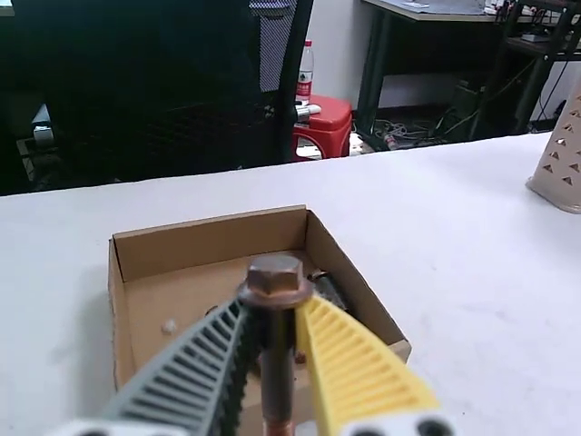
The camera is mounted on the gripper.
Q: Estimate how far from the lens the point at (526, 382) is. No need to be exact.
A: Looks like 34 cm.
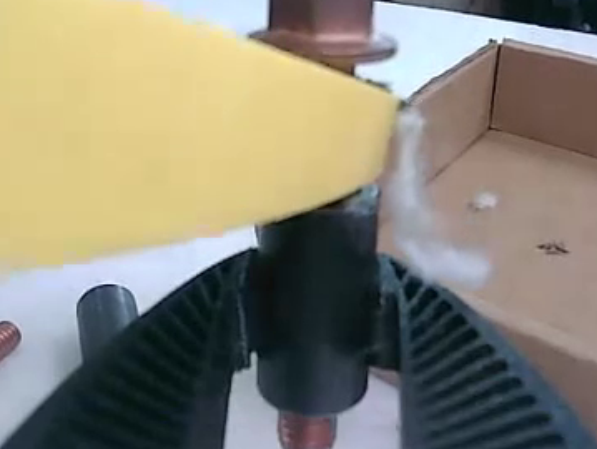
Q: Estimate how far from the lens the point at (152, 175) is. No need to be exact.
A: Looks like 8 cm.
